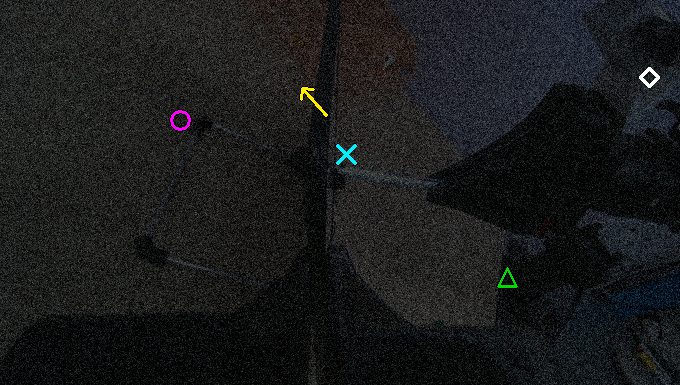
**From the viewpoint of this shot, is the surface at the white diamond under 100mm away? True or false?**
False

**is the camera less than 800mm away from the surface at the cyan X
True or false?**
True

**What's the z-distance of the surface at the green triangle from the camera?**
568mm

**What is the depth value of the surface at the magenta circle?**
321mm

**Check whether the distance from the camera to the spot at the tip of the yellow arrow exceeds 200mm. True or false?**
True

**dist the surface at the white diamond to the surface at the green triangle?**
437mm

